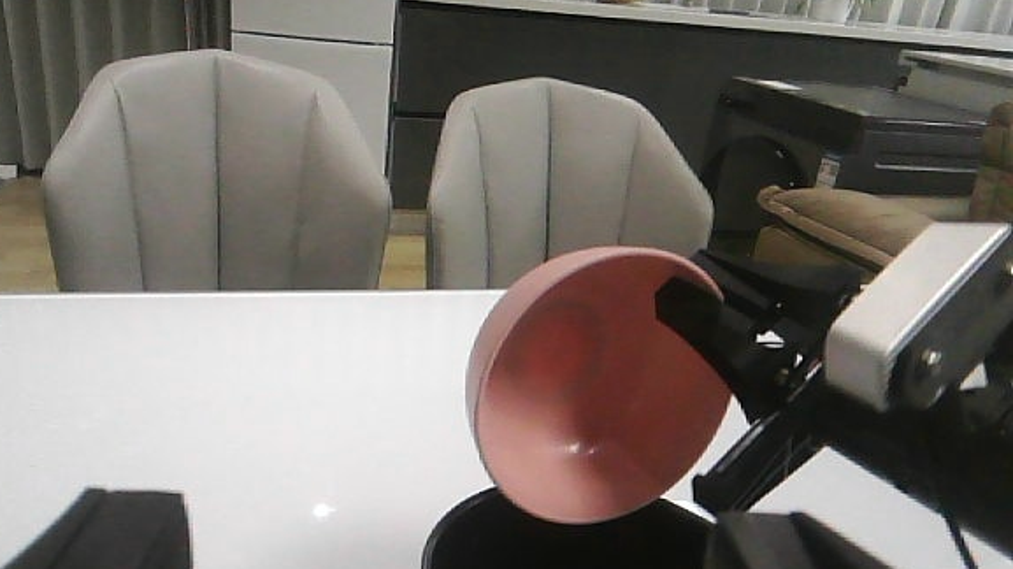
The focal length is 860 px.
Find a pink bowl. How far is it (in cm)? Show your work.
Position in the image: (594, 406)
Opposite edges: (583, 250), (610, 518)
Size in pixels = √((610 - 583)² + (518 - 250)²) = 269 px
True size ≈ 12.7 cm
Distance from the camera = focal length × true size / size in pixels = 860 × 12.7 / 269 = 40.6 cm
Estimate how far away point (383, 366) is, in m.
0.78
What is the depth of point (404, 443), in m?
0.66
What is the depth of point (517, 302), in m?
0.36
